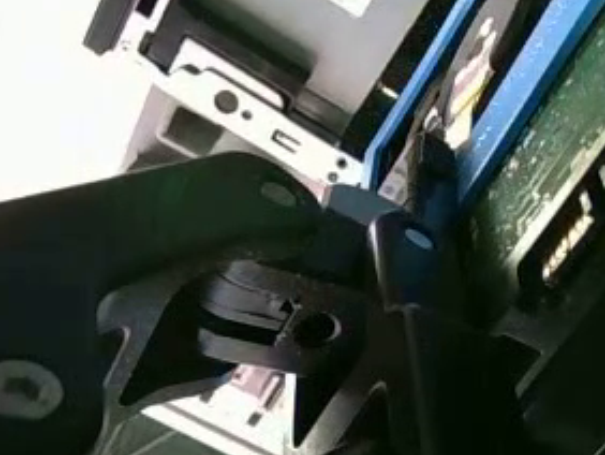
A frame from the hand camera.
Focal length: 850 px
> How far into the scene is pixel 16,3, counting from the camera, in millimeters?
approx. 526 mm
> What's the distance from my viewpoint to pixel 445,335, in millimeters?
approx. 96 mm
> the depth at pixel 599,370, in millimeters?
approx. 105 mm
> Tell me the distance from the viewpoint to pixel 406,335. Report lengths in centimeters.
approx. 9.5 cm
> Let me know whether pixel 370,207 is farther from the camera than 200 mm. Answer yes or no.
no
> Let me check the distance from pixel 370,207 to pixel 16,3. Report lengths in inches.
approx. 17.2 in
